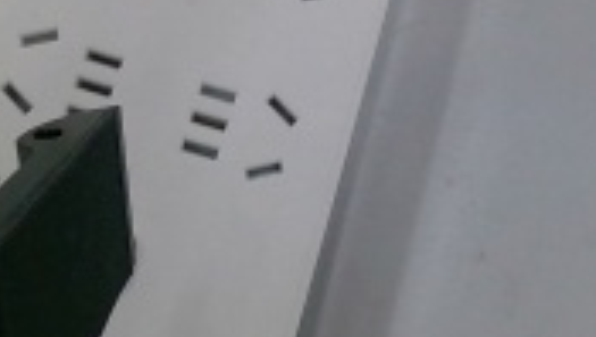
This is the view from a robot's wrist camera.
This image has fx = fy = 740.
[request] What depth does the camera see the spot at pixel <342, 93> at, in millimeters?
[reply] 162 millimeters.
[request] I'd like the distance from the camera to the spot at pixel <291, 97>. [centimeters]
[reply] 16.1 centimeters.
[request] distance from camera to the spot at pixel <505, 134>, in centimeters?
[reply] 19.4 centimeters.
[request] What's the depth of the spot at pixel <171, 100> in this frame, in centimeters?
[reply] 15.9 centimeters.
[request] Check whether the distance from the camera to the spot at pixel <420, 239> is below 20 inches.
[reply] Yes.
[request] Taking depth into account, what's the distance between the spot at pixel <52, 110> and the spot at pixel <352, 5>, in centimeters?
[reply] 6.9 centimeters.
